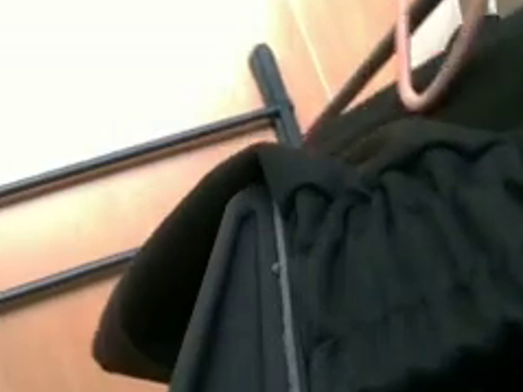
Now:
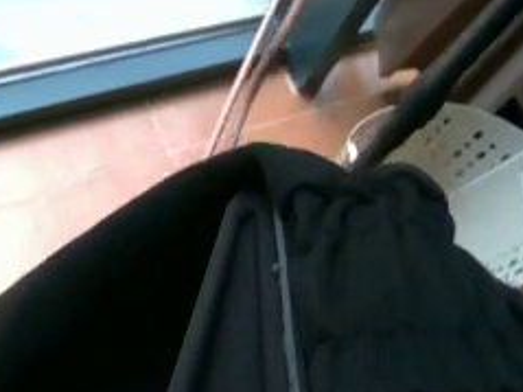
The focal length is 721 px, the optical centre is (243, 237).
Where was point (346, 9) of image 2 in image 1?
out of view
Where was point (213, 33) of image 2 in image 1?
out of view
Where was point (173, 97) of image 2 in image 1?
out of view
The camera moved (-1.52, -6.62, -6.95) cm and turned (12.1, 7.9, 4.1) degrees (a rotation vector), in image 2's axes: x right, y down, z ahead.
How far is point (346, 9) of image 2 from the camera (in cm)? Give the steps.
Match in image 1: out of view, so can't triangulate
Depth by eye: about 140.5 cm
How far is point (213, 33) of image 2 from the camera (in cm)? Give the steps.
Match in image 1: out of view, so can't triangulate
Depth by eye: about 162.5 cm
